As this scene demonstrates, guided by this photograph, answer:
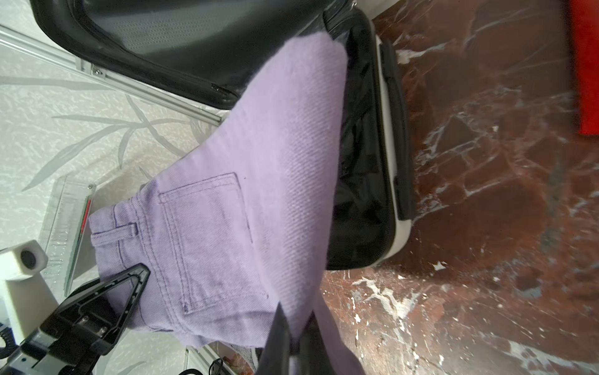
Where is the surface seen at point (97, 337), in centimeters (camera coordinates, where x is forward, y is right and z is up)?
(22.1, -20.4, -14.5)

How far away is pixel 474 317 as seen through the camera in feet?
0.772

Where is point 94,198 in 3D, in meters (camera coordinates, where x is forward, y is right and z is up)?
(0.618, -0.578, -0.024)

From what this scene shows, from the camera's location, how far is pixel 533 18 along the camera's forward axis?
236mm

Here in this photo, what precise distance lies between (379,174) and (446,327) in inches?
7.57

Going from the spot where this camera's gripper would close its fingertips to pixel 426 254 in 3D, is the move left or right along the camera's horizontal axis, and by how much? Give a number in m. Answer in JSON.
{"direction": "right", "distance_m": 0.178}

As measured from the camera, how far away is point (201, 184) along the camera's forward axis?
222 mm

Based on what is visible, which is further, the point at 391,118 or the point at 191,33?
the point at 191,33

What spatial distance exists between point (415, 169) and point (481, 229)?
10.0 cm

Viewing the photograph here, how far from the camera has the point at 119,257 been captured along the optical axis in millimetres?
241

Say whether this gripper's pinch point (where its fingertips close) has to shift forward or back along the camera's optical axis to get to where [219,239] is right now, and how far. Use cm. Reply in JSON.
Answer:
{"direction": "forward", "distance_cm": 12.9}

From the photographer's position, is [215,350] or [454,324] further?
[215,350]

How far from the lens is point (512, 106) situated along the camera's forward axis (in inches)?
9.37

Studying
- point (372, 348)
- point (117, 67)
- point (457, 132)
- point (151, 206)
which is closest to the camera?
point (151, 206)

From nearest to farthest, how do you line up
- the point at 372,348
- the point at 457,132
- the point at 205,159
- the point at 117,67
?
the point at 205,159
the point at 457,132
the point at 372,348
the point at 117,67

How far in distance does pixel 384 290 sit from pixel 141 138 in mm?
809

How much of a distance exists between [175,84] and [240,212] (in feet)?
1.242

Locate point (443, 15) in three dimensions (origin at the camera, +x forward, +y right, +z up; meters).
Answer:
(0.302, 0.219, 0.234)

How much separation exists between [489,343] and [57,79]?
40.30 inches

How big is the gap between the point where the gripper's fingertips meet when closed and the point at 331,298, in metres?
0.308

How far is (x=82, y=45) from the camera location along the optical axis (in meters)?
0.346

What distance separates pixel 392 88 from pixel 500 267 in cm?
22.3

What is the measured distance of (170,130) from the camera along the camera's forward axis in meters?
0.765

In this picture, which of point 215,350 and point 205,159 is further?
point 215,350

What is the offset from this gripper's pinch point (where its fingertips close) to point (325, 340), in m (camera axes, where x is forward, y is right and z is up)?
(0.001, 0.017, -0.013)

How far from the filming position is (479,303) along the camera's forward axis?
0.769ft

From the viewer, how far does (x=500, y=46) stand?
0.829 feet
